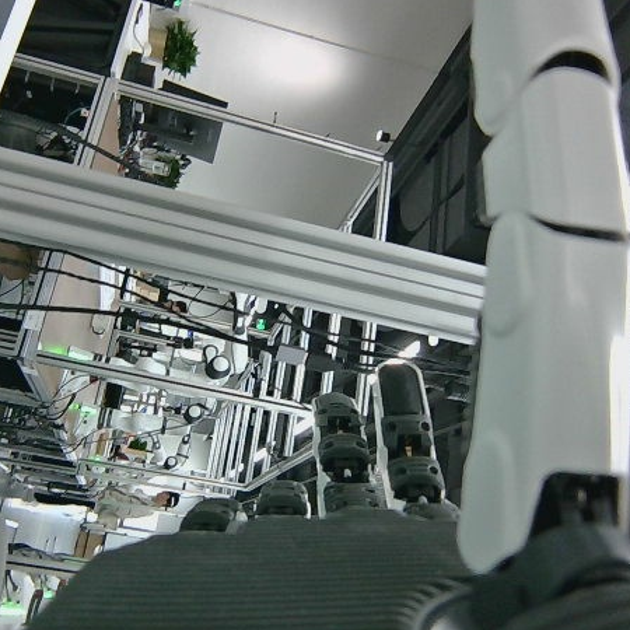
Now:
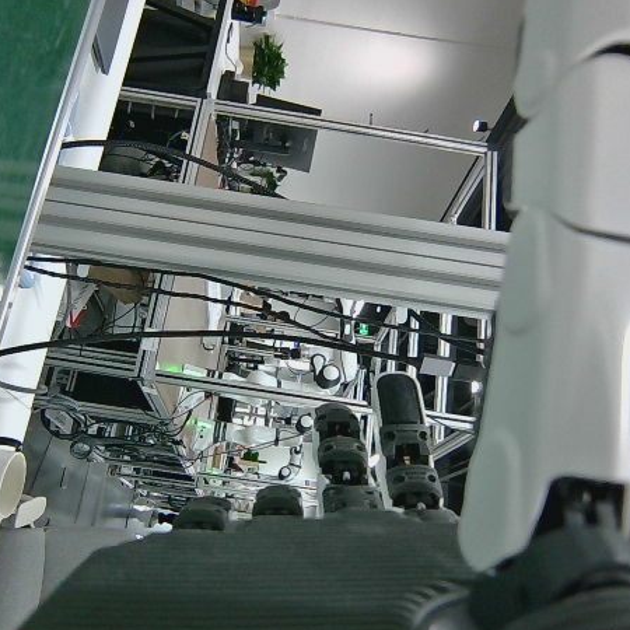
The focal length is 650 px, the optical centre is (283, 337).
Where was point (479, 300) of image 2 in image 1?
[330, 295]
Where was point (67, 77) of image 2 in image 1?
out of view
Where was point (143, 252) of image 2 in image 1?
[7, 223]
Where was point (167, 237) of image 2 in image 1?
[33, 210]
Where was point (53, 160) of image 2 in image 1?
out of view
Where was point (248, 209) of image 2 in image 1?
[118, 190]
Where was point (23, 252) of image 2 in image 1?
out of view
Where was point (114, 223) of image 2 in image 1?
out of view
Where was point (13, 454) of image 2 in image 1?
out of view
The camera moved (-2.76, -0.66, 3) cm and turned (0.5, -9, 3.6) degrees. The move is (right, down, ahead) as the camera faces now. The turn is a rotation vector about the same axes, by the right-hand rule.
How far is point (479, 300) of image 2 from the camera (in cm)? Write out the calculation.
Match in image 1: (330, 295)
Lens distortion: small
With the camera's turn undone = (330, 295) rotated by (-0.5, 9, -3.6) degrees = (432, 294)
Disparity in x = 432 - 479 = -47 px
Pixels from centre = 432 - 283 = 149 px
Depth = (focal length × move right - pixels from centre × move ahead) / disparity = (650 × (-2.76) - 149 × 3) / (-47) = (-1794 - 447) / (-47) = -2241 / (-47) = 47.7 cm
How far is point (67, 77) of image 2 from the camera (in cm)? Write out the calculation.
Match in image 1: out of view, so can't triangulate
Estimated depth ≈ 34.4 cm
